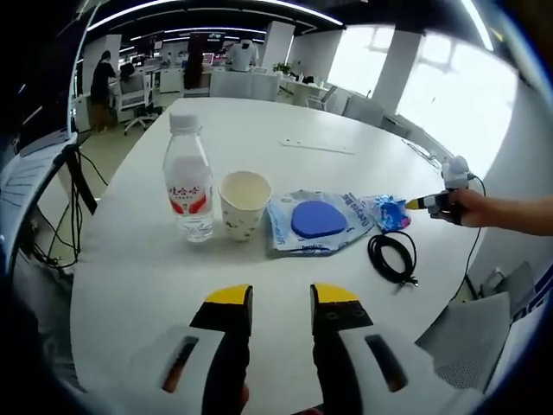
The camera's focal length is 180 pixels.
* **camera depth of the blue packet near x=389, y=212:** 36.6 cm.
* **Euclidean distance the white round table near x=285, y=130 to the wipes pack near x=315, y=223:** 44.7 cm.
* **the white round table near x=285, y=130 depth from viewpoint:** 62.4 cm.
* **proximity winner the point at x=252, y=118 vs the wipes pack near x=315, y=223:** The wipes pack near x=315, y=223.
